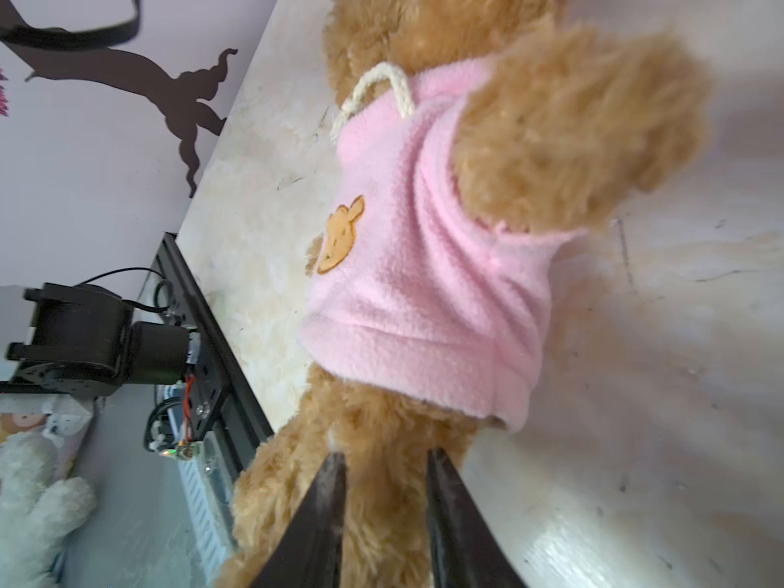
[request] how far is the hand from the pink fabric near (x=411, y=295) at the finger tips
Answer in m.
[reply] The gap is 0.047 m.
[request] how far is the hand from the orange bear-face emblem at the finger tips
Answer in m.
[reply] The gap is 0.085 m.
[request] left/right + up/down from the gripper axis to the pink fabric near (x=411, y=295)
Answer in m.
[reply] Shift 0.010 m to the right and 0.039 m up.
